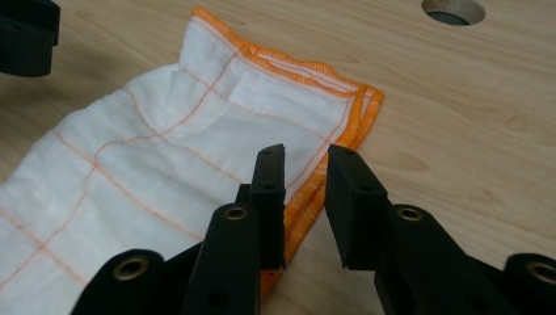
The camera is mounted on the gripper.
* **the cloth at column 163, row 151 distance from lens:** 6.2 in
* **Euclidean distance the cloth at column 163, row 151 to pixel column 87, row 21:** 6.9 in
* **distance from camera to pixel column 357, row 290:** 4.9 in
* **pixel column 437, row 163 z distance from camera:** 6.2 in
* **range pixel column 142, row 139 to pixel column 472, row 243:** 7.0 in
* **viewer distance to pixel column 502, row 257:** 5.1 in
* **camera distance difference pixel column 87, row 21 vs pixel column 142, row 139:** 3.4 in
